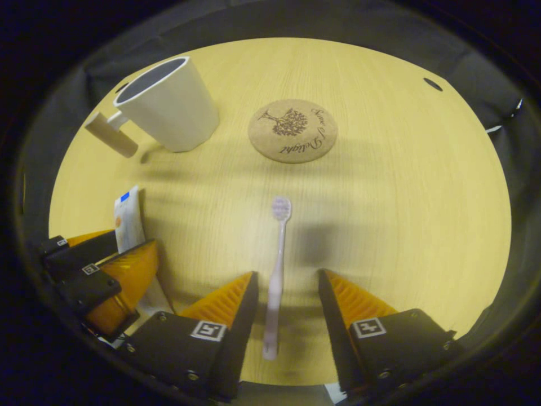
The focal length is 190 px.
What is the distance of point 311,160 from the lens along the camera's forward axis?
0.539ft

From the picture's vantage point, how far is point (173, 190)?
174mm

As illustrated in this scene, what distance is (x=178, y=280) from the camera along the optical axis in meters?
0.152

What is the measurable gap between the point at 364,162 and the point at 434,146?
0.124m

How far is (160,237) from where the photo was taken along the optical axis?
0.538 feet

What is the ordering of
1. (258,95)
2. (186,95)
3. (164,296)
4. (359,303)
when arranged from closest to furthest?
(359,303)
(186,95)
(164,296)
(258,95)

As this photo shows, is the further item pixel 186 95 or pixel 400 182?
pixel 400 182

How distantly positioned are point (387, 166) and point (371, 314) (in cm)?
15.6

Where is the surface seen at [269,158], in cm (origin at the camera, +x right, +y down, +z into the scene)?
(-0.2, -4.8, 17.0)

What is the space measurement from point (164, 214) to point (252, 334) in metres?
0.163

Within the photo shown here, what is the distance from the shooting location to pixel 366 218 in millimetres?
146

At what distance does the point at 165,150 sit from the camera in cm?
18.8

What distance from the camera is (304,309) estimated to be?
0.134 meters

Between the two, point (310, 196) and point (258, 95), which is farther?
point (258, 95)

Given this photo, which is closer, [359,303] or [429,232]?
[359,303]

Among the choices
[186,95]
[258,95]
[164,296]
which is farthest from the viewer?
[258,95]

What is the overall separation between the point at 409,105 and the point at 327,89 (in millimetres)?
130

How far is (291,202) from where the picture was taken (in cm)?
15.8

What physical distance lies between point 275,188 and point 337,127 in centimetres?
10.4

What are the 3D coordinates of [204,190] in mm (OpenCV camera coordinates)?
(-65, -14, 169)

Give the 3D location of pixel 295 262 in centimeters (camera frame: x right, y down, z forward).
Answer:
(2.1, 5.7, 14.5)

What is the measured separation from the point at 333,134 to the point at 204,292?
0.725 ft

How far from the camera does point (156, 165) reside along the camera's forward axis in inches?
7.27
